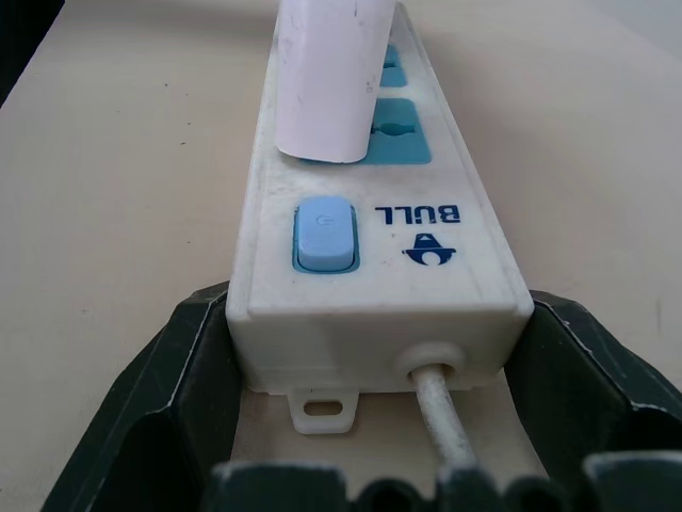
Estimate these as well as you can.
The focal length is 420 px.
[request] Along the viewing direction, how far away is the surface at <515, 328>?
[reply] about 76 mm
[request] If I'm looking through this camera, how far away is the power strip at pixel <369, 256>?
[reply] about 82 mm
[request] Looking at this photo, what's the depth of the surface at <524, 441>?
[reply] about 93 mm
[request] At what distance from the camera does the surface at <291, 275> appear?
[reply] about 77 mm
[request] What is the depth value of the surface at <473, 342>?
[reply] about 80 mm
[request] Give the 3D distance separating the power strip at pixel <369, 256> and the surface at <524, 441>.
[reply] about 55 mm
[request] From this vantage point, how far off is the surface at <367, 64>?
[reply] about 85 mm
